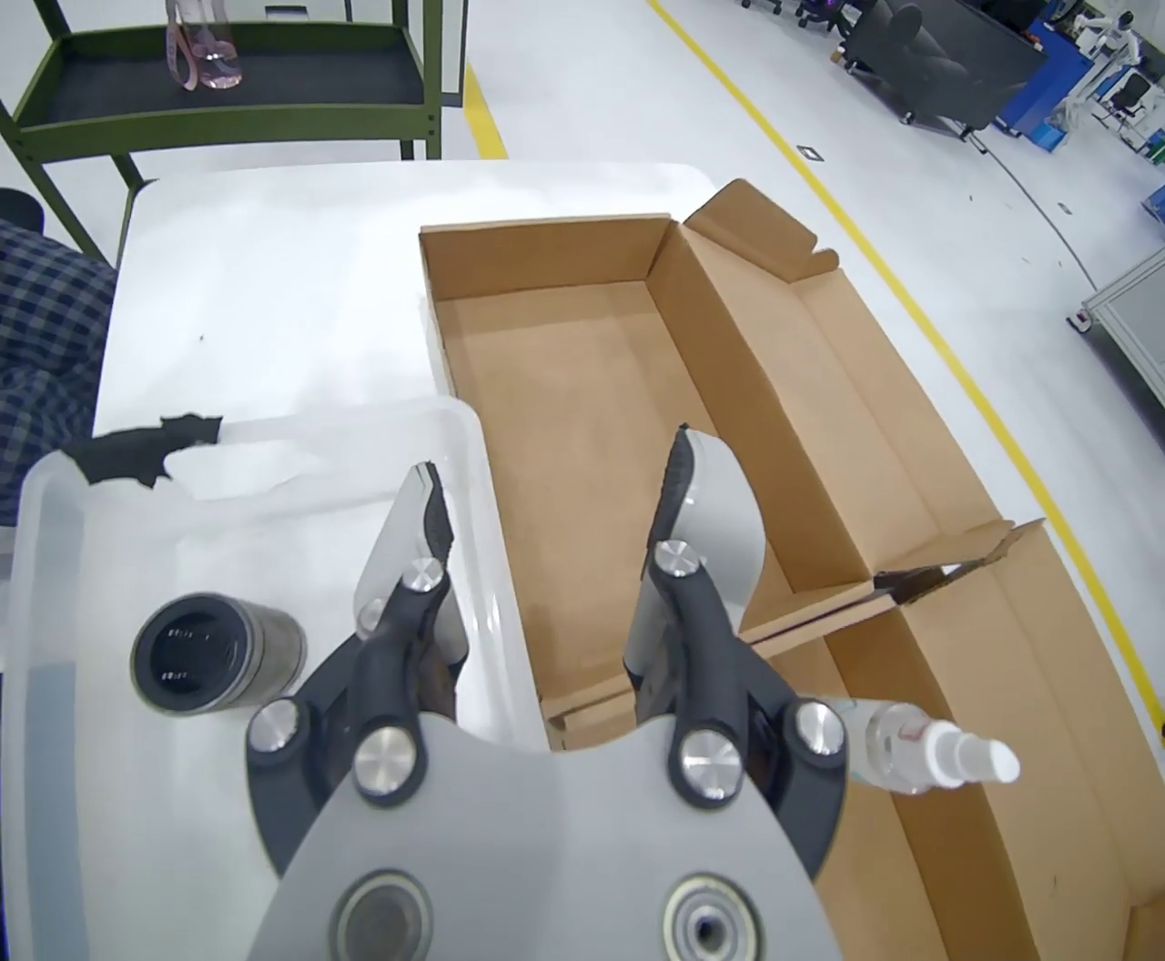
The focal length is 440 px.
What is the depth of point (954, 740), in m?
0.16
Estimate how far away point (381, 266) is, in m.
0.38
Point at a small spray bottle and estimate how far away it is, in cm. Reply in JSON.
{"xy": [920, 737], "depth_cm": 17.2}
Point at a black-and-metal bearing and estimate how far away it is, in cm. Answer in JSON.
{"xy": [214, 652], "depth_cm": 18.9}
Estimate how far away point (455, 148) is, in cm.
144.5
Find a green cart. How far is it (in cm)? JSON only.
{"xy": [243, 126], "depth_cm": 65.2}
